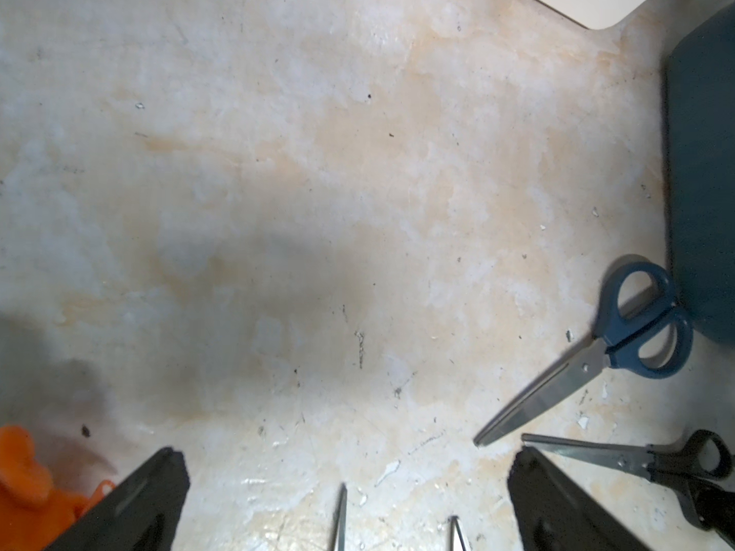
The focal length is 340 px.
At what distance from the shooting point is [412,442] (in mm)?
167

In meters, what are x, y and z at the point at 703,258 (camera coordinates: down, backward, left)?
(-0.010, -0.225, -0.211)

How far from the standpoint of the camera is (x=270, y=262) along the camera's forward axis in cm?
15.6

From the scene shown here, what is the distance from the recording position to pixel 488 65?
215mm

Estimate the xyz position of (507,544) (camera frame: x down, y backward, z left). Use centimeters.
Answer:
(12.5, -17.7, -6.9)

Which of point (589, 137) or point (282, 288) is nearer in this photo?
point (282, 288)

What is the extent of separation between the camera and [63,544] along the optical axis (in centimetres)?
6.0

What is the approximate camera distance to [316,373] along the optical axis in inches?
6.17

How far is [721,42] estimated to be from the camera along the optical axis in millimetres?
221

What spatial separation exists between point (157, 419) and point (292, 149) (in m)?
0.125

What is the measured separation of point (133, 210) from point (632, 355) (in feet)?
0.895

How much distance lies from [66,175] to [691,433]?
1.203 feet

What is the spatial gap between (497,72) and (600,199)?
0.337ft

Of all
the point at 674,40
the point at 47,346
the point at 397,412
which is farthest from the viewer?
the point at 674,40

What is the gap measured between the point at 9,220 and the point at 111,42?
0.271 feet

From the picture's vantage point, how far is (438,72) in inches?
7.93

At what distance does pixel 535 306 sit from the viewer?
202 mm

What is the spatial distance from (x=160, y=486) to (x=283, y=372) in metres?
0.073

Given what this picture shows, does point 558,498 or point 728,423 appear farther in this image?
point 728,423

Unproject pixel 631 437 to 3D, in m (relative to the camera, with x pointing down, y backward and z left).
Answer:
(0.090, -0.213, -0.157)

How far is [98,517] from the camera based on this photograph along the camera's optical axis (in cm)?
6.6

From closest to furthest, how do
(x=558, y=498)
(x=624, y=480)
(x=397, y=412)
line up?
(x=558, y=498) → (x=397, y=412) → (x=624, y=480)

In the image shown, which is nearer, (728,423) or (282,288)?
(282,288)
